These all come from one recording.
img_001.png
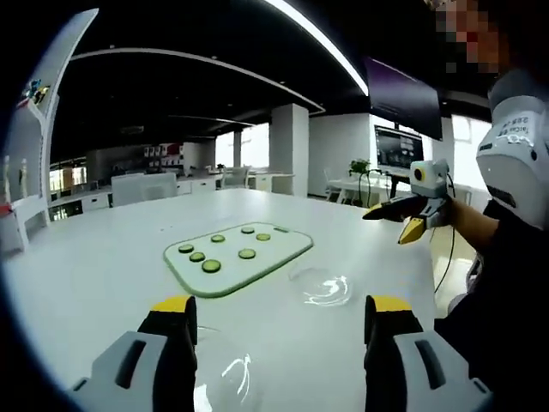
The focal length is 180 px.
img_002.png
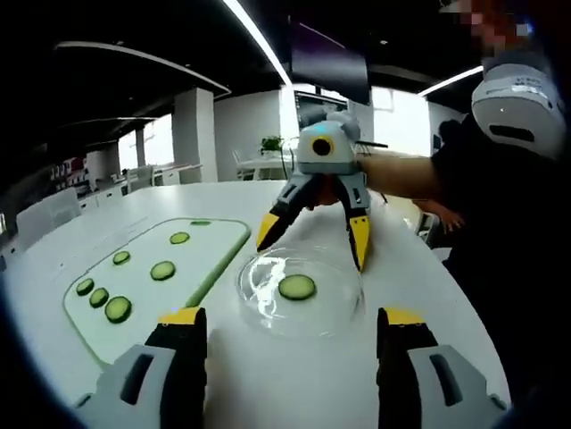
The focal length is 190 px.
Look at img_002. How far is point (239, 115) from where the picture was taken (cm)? 442
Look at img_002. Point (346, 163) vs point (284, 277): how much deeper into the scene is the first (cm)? 5
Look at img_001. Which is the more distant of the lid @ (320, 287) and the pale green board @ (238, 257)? pale green board
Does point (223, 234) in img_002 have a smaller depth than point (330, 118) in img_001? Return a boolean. true
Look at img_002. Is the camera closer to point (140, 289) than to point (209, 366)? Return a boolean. false
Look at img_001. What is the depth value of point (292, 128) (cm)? 425
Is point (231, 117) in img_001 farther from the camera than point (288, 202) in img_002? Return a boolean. true
